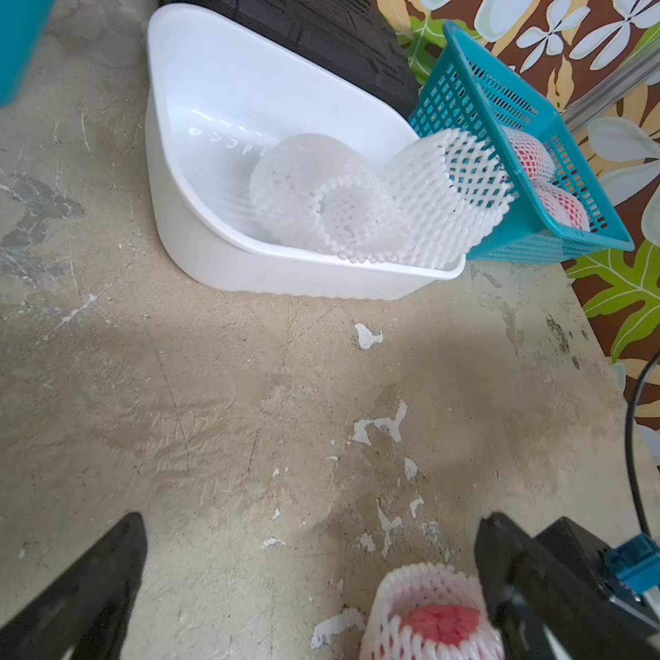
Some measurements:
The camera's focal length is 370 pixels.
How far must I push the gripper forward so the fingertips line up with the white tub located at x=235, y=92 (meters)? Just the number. 0.249
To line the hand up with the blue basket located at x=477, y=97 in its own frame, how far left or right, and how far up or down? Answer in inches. right by 6.5 / up by 4.4
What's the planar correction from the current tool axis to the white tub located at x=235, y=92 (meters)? left by 0.058 / up by 0.108
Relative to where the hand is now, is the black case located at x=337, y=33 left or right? right
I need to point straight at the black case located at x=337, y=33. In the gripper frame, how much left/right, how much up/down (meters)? right by 0.020 / up by 0.155
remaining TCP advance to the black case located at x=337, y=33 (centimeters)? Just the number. 33.0
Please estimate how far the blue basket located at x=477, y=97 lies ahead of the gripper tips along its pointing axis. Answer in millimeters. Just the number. 369
